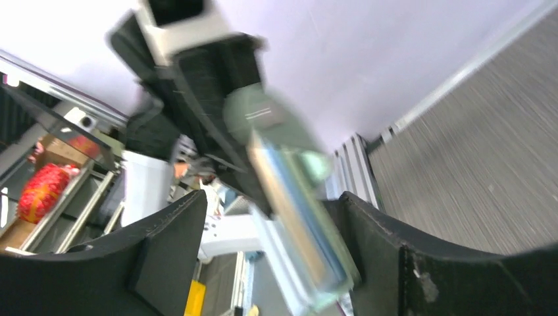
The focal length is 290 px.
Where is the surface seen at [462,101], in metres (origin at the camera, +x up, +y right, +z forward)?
(0.106, 0.330, 0.496)

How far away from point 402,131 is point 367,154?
0.350 feet

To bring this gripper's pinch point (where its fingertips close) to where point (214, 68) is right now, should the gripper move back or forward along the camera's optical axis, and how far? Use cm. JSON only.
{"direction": "forward", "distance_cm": 4.2}

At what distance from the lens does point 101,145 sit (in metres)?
0.570

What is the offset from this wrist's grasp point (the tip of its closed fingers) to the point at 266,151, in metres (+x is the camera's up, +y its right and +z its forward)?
(0.023, -0.002, 0.004)

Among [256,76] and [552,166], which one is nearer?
[256,76]

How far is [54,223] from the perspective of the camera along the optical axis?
3390 millimetres

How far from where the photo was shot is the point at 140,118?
0.291 m

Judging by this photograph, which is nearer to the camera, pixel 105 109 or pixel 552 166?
pixel 552 166

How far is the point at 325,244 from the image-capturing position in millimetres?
123

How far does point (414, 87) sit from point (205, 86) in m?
0.583

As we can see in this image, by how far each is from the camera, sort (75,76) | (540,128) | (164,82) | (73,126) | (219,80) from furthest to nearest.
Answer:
(75,76) > (73,126) > (540,128) > (164,82) > (219,80)

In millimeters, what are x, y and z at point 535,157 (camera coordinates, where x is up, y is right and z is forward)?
(5, 333, 361)

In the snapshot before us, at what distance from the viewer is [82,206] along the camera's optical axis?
3637mm

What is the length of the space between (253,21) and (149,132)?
1.183 feet

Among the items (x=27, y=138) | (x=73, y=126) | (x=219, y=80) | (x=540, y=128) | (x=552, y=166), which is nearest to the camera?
(x=219, y=80)

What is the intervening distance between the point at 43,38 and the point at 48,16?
0.180ft

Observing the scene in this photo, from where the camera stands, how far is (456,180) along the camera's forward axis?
43.8cm

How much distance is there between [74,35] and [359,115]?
644mm

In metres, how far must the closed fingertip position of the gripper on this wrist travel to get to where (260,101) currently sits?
0.066

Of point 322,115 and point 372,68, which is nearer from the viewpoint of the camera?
point 372,68

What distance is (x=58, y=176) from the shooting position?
3.409 meters

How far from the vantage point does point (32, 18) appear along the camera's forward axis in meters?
0.556

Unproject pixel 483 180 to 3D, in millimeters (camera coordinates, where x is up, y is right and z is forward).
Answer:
(-26, 298, 402)

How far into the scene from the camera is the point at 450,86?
544 mm

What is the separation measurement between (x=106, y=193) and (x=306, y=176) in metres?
4.409

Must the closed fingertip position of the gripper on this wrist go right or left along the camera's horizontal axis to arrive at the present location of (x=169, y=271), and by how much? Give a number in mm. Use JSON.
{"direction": "left", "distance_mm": 33}
